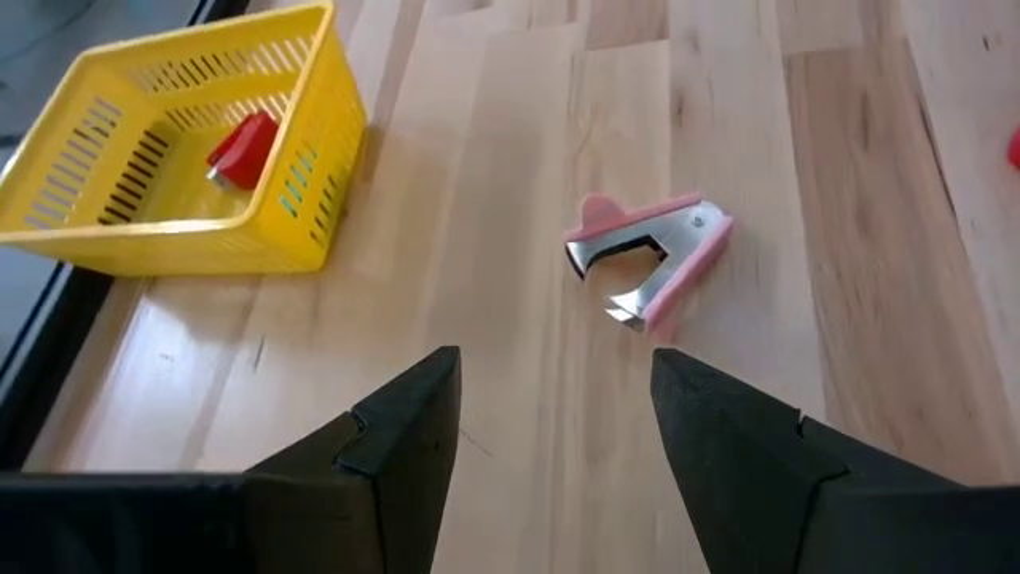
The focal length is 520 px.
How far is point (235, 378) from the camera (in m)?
0.22
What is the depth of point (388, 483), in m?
0.06
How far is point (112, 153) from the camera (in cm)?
26.6
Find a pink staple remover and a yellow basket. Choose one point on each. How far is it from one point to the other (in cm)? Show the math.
Pink staple remover: pixel (681, 228), depth ≈ 17.5 cm
Yellow basket: pixel (115, 208), depth ≈ 26.6 cm
Difference in the image plane ≈ 26.5 cm
Depth difference = 26.6 - 17.5 = 9.1 cm
Straight-line distance = √(difference in the image plane² + depth difference²) = √(26.5² + 9.1²) = 28.0 cm
